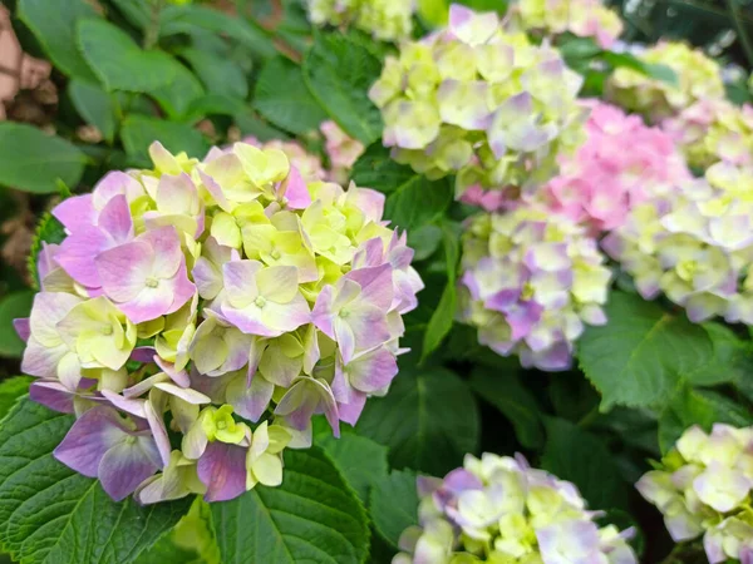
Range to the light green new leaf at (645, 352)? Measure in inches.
23.6 in
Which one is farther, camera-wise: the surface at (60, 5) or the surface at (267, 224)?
the surface at (60, 5)
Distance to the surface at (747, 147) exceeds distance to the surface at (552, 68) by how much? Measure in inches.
7.3 in
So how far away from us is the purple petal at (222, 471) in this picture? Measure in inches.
16.1 in
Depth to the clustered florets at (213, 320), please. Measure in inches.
15.3 in
